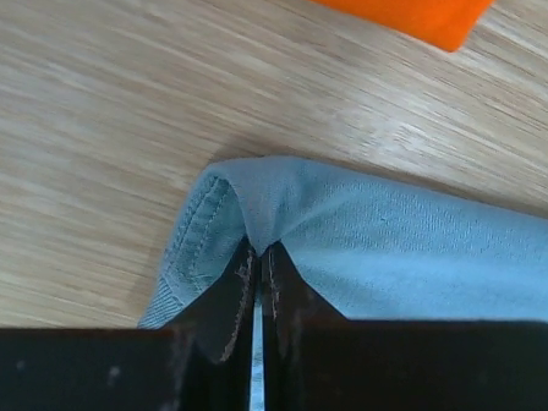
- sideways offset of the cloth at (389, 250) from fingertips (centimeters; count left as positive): -4.1
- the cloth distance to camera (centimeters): 15.5
